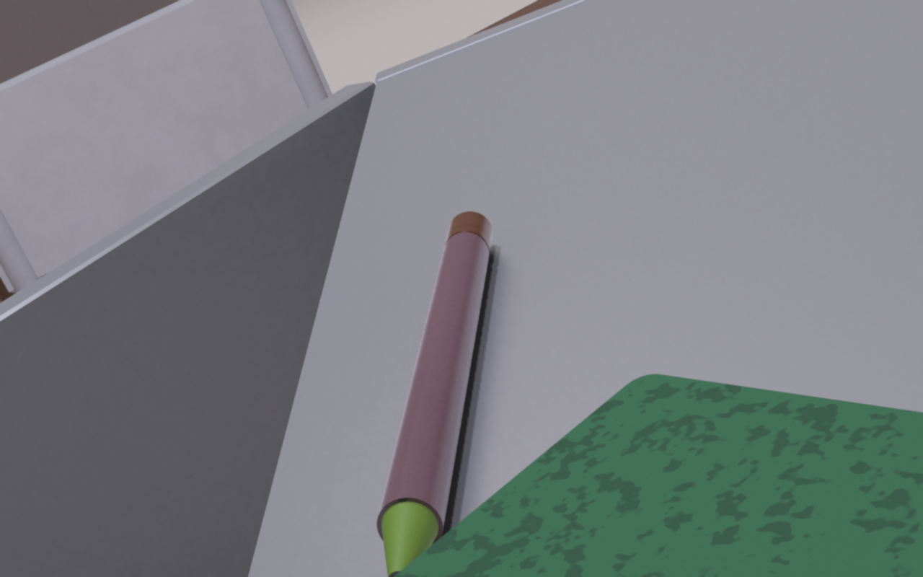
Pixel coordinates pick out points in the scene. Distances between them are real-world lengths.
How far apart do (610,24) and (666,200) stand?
0.160 meters

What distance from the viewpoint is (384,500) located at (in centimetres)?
20.0

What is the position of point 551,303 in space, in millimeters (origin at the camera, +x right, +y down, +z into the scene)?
(16, 3, 261)

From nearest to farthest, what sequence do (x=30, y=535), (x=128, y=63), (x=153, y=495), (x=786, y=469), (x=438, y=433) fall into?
(x=786, y=469) → (x=438, y=433) → (x=30, y=535) → (x=153, y=495) → (x=128, y=63)

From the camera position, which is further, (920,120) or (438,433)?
(920,120)

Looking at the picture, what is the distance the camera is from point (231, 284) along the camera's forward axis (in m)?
0.453

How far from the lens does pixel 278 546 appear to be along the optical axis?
21.8 centimetres

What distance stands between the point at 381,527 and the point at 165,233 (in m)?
0.254

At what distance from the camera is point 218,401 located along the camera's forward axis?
44.9cm

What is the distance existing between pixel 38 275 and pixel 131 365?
122.1 cm

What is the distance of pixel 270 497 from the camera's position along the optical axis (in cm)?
23.4

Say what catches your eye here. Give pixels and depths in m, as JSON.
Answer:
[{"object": "pen", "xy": [435, 398], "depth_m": 0.223}]

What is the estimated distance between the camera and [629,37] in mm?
411

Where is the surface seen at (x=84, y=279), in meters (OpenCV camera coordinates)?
(-0.107, -0.003, 0.418)

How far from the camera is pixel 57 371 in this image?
41.2cm

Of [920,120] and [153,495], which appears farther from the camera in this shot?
[153,495]

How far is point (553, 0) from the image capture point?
16.879 ft

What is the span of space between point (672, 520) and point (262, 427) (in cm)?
33.3
